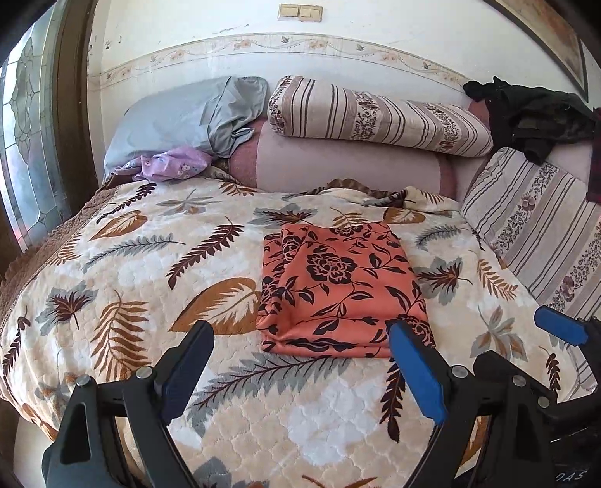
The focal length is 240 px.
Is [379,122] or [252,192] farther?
[252,192]

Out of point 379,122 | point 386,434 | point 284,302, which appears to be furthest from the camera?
point 379,122

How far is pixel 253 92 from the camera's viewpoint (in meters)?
0.779

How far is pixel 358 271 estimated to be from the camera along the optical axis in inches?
14.13

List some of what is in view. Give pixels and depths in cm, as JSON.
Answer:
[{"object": "lilac cloth", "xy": [173, 166], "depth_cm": 60.5}, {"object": "grey pillow", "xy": [184, 119], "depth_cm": 67.4}, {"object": "leaf-print bedspread", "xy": [118, 286], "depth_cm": 32.2}]

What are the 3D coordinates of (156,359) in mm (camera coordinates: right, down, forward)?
(-182, 143, 235)

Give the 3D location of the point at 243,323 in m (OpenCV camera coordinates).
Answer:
(-0.078, 0.109, 0.309)

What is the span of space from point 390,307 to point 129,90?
1.329 meters

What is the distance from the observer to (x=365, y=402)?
0.220m

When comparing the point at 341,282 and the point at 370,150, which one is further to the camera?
the point at 370,150

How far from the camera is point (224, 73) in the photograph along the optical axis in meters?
0.764

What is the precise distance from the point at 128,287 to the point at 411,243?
0.601 meters

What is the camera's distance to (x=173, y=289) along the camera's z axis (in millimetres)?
343

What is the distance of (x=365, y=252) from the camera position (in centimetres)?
39.5

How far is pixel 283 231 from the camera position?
0.424 meters

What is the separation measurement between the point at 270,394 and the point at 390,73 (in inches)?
43.27

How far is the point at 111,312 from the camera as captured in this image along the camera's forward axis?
10.38 inches

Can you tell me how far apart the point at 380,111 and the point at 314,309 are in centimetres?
56.5
